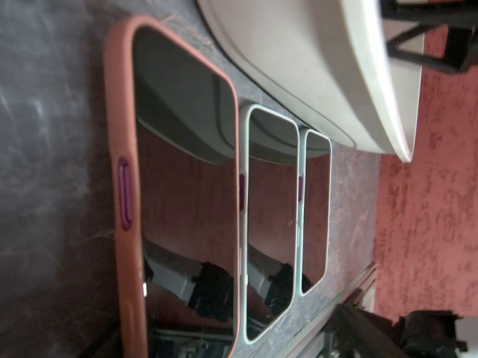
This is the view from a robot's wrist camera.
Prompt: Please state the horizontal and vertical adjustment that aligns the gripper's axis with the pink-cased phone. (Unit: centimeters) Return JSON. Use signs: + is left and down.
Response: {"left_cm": 3.9, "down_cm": -9.8}

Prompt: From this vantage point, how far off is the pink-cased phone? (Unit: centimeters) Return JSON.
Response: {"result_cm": 7.1}

